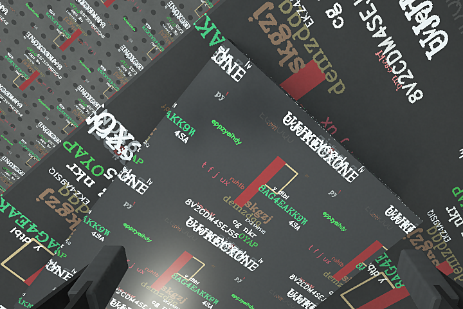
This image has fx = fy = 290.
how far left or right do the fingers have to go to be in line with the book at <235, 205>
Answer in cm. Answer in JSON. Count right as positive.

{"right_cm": -1.3}

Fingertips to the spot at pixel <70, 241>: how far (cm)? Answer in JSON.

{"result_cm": 11.4}

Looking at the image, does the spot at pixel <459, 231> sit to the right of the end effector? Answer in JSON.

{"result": true}

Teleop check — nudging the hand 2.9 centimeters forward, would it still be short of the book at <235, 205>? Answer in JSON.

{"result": true}

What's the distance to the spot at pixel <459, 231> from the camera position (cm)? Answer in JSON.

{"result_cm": 17.5}

